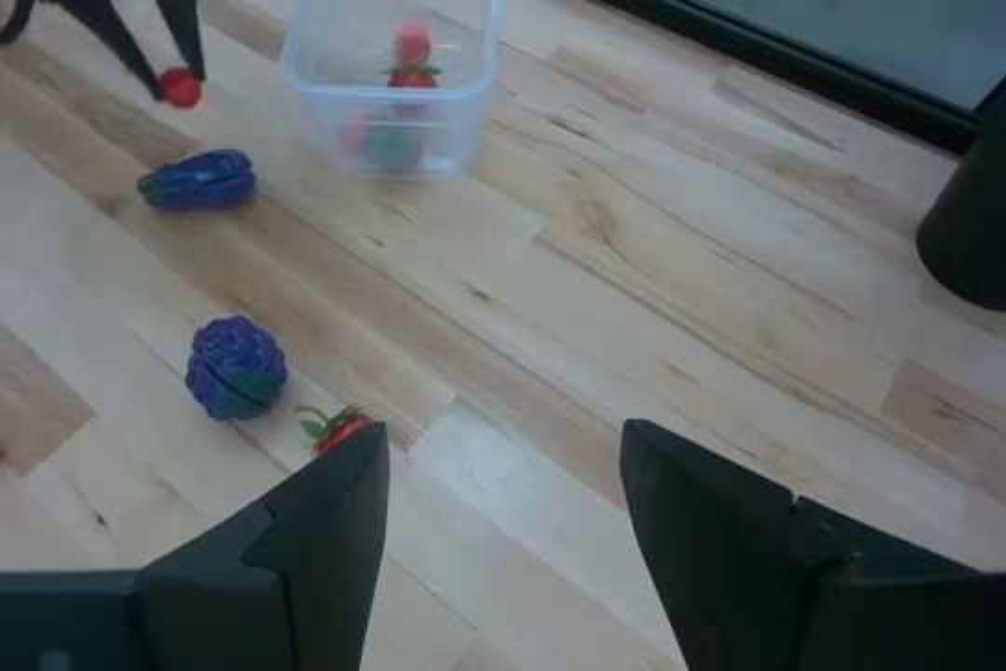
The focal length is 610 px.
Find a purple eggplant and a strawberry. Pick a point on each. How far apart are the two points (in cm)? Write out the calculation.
Purple eggplant: at (205, 183), depth ≈ 38.2 cm
Strawberry: at (412, 43), depth ≈ 46.0 cm
Offset across the image ≈ 17.9 cm
Depth offset = 46.0 - 38.2 = 7.8 cm
Distance = sqrt(offset across the image^2 + depth offset^2) = sqrt(17.9^2 + 7.8^2) = 19.5 cm
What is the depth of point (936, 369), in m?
0.35
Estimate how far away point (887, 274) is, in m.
0.38
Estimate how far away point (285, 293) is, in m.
0.37
